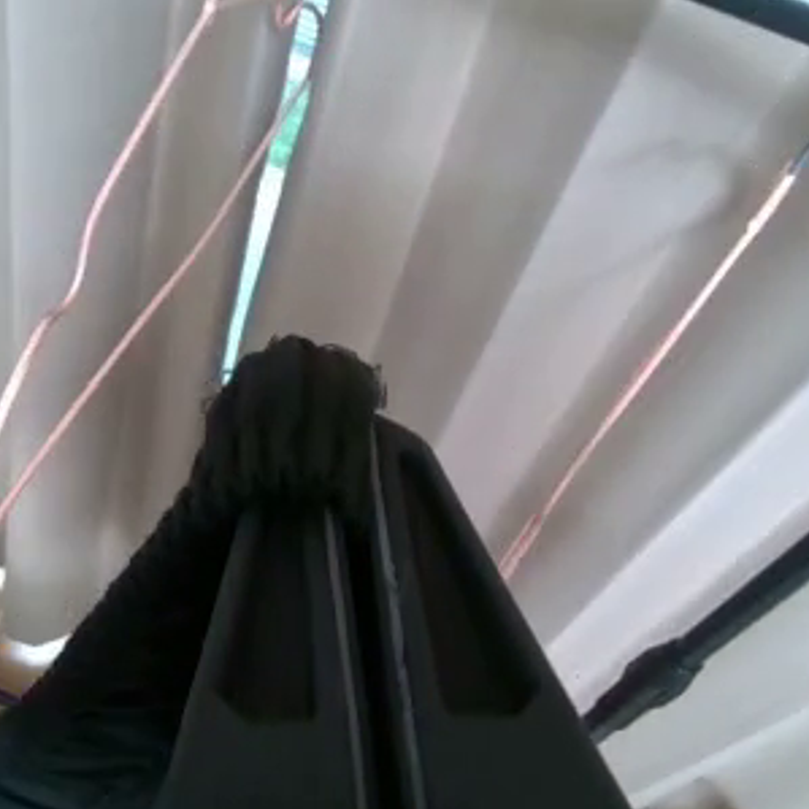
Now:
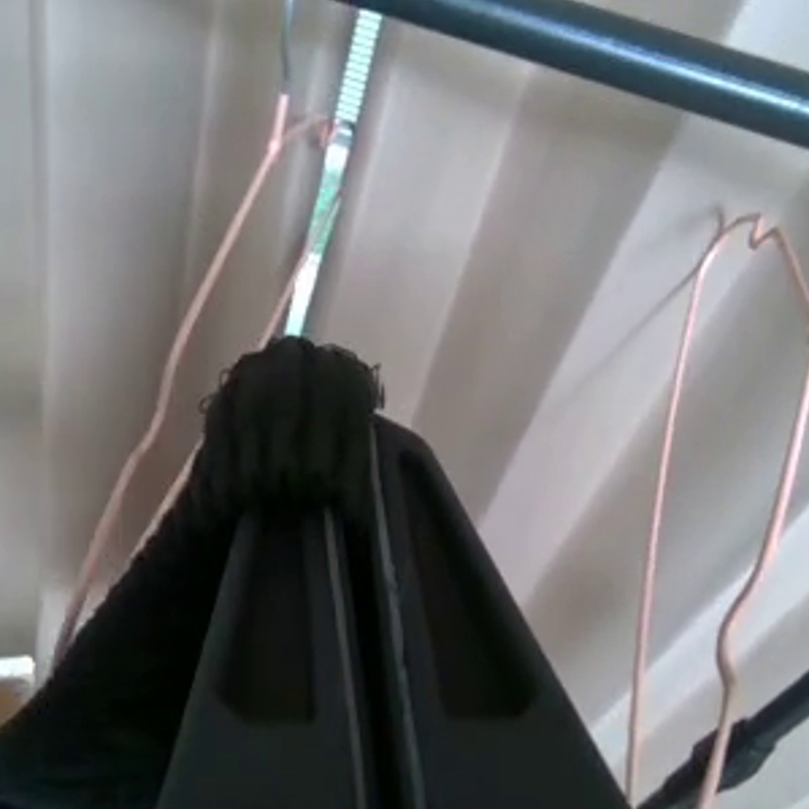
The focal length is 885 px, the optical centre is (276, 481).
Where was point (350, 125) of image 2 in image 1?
[318, 8]
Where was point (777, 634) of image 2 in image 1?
[732, 572]
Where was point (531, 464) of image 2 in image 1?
[492, 381]
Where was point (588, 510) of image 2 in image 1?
[551, 435]
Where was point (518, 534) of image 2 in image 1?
[482, 451]
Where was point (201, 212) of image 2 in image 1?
[170, 104]
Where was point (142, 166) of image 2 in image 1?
[109, 50]
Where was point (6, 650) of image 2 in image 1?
out of view
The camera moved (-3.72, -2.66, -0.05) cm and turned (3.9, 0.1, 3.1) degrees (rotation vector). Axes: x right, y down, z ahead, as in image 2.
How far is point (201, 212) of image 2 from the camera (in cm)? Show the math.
Same point in image 1: (170, 104)
Lens distortion: small
Without the rotation = (170, 104) rotated by (-3.9, -0.1, -3.1) degrees = (153, 179)
Parallax in x = 153 - 201 = -48 px
Pixels from centre = 153 - 276 = -123 px
Depth = (focal length × move right - pixels from centre × move ahead) / parallax = (885 × (-3.72) - (-123) × (-0.05)) / (-48) = (-3292.2 - 6.15) / (-48) = -3298.35 / (-48) = 68.7 cm
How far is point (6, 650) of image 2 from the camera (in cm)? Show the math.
Same point in image 1: out of view, so can't triangulate
Depth ≈ 130.5 cm
